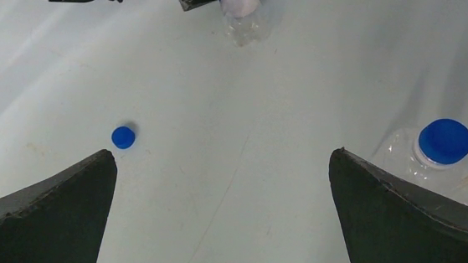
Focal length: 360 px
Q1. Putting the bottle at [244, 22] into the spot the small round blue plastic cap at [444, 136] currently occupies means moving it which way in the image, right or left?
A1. Right

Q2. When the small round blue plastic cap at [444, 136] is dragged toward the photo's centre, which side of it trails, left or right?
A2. Right

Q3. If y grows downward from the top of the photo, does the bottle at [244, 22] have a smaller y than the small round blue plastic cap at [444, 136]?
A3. Yes

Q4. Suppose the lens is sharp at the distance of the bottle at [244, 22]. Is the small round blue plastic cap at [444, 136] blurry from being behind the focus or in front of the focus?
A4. In front of the focus

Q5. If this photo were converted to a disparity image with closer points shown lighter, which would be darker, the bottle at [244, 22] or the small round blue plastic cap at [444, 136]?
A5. The bottle

